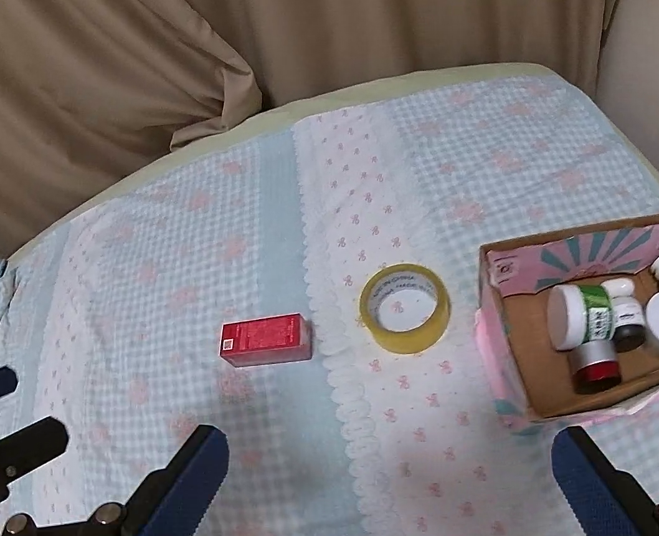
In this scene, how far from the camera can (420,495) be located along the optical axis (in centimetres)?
31.3

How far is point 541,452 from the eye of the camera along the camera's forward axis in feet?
0.980

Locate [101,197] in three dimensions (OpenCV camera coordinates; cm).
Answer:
(-56.9, -19.0, 81.6)

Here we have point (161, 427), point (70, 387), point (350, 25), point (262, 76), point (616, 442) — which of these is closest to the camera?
point (616, 442)

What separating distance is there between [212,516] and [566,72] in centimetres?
114.4

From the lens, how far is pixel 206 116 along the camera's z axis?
0.812 meters

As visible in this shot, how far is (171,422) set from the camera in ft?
1.413

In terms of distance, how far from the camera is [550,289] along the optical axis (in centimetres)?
38.9

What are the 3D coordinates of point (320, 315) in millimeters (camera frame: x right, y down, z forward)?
(-11, 58, 463)

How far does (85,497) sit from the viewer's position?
394 mm

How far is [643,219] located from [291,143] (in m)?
0.569

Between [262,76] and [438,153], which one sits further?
[262,76]

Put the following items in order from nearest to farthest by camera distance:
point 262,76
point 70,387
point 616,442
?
point 616,442, point 70,387, point 262,76

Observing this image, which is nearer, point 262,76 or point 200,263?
point 200,263

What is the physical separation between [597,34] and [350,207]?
724mm

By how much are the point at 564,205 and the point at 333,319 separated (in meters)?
0.349

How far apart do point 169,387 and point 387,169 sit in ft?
1.450

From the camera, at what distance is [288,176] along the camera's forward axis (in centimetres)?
62.3

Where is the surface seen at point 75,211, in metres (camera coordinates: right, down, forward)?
(-0.676, -0.172, 0.839)

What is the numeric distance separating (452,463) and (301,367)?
0.200m

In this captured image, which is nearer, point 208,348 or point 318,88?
point 208,348

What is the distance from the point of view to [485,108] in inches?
23.77

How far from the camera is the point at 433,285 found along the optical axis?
404 millimetres
